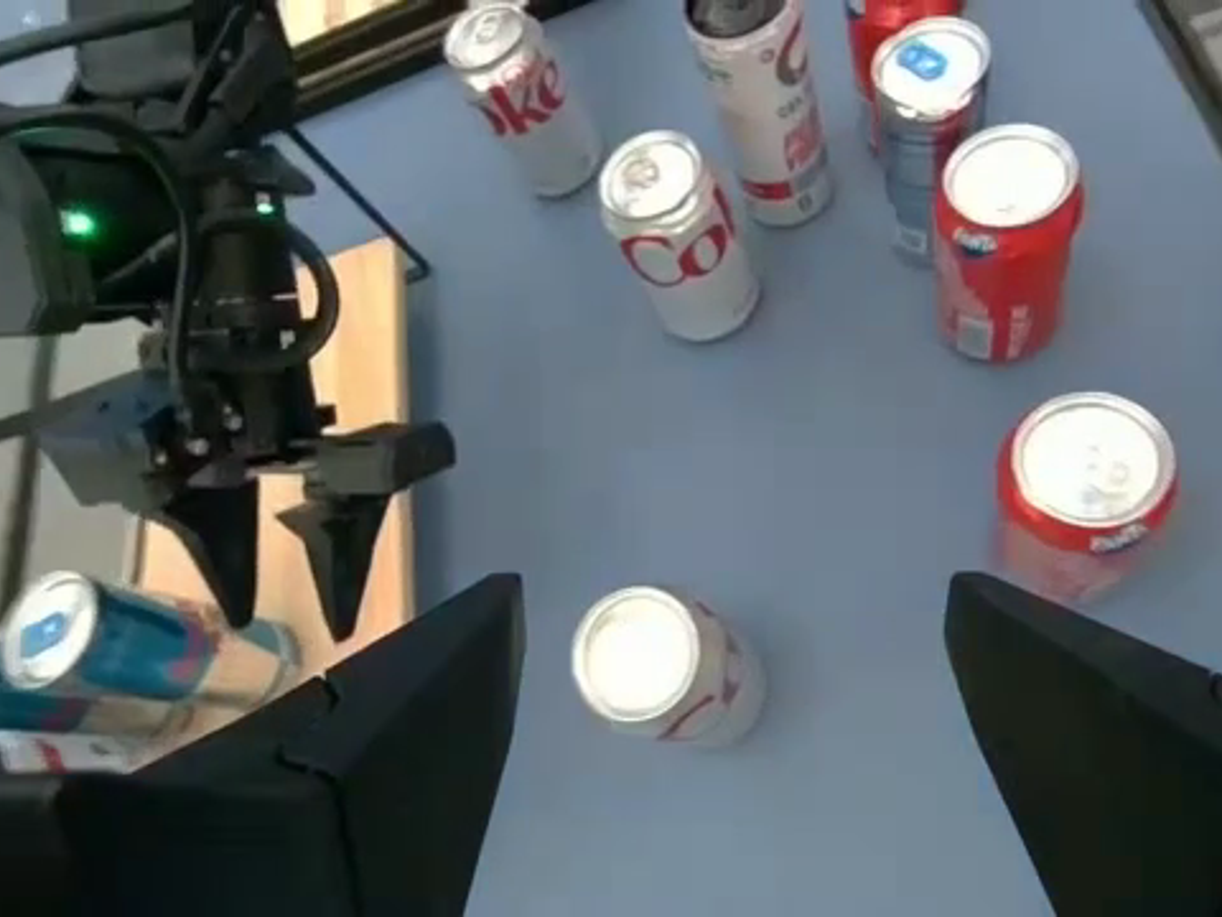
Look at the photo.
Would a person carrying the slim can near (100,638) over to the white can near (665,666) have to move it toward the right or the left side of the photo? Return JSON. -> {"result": "right"}
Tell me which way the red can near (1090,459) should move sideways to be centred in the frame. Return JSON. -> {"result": "left"}
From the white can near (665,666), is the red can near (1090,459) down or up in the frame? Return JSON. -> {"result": "up"}
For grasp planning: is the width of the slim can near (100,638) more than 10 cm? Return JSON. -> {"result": false}
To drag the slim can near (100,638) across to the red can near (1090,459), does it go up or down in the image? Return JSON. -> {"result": "up"}
